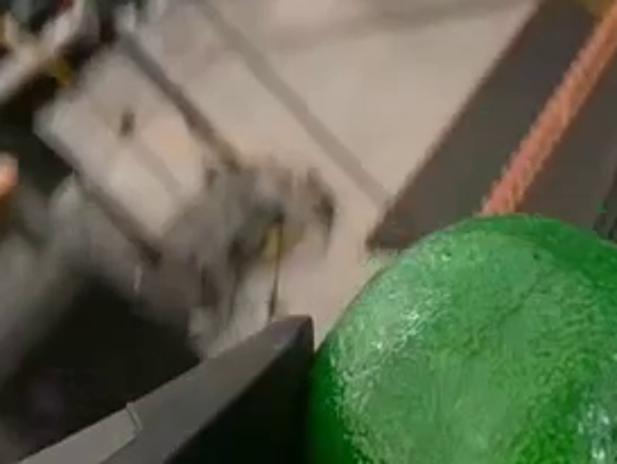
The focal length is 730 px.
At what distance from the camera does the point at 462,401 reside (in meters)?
0.079

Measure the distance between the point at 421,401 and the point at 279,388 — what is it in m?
0.020

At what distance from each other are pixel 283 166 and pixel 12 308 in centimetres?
113.6

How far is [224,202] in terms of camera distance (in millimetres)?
3042

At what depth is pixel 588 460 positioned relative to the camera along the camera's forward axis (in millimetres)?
71

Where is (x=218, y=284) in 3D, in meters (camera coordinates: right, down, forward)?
(-0.319, 0.194, 2.851)

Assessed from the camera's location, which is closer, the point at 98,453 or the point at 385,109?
the point at 98,453

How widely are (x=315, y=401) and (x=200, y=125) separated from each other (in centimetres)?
323.1

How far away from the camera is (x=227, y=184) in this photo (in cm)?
312.5

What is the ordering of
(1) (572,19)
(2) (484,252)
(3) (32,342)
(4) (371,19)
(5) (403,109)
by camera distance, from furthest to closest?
(4) (371,19) > (5) (403,109) > (1) (572,19) > (3) (32,342) > (2) (484,252)

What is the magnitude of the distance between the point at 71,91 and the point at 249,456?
291.9 cm

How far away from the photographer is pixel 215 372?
0.088 metres

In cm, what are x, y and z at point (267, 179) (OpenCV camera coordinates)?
(-15.3, -21.6, 314.1)

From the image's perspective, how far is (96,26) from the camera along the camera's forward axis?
2845 millimetres

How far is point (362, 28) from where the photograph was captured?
13.068 ft

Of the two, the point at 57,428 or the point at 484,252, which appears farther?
the point at 57,428

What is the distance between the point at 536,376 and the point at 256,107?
4.004 metres

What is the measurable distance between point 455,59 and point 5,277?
184.9cm

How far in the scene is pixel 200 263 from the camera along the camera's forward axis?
9.559ft

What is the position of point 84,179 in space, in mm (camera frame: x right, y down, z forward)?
(-796, -191, 2893)

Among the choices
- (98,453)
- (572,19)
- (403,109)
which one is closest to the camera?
(98,453)

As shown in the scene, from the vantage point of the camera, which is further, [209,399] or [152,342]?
[152,342]

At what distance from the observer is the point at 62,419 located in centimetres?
235.9
